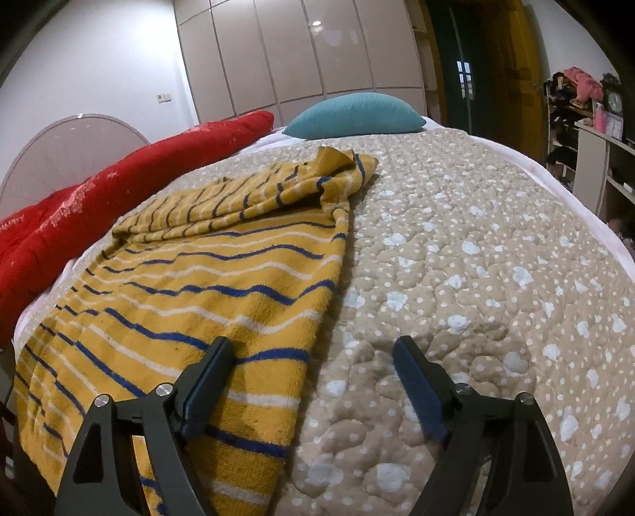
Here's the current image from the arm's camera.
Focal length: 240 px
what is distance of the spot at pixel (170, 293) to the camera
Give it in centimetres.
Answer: Approx. 15.9 centimetres.
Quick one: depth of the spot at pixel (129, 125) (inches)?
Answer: Approx. 44.4 inches.
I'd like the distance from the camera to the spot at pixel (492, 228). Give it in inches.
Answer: Approx. 6.2 inches.
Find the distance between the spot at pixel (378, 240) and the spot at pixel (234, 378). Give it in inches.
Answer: Approx. 5.3 inches.
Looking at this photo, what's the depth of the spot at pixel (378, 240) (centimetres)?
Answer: Approx. 17.5 centimetres.
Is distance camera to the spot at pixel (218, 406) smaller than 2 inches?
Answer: No.
